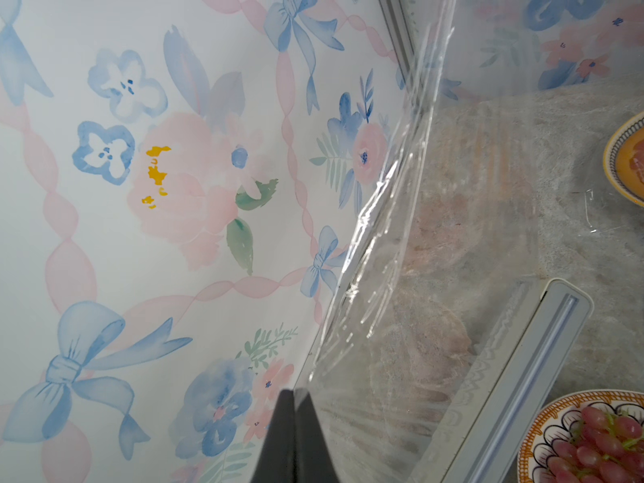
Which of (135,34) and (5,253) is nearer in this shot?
(5,253)

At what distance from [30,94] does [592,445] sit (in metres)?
0.65

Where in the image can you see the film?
[394,250]

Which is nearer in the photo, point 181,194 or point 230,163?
point 181,194

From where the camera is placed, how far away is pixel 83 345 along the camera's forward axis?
274 mm

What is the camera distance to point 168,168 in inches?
12.67

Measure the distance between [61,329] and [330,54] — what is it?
1.859 feet

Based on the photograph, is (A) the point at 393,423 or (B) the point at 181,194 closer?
(B) the point at 181,194

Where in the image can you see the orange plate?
(624, 138)

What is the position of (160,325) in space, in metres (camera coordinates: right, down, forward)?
(-0.214, 0.103, 0.335)

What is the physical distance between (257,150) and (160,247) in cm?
20.0

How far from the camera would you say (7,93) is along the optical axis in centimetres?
21.3

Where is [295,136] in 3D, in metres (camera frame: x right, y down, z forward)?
(-0.049, -0.172, 0.475)

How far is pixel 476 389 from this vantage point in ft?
1.13

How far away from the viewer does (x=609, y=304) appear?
0.39 meters

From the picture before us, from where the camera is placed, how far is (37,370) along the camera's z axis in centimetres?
24.6

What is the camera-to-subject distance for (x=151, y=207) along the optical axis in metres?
0.31

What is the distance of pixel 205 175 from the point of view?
35.9 centimetres

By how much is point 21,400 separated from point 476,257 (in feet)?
2.07
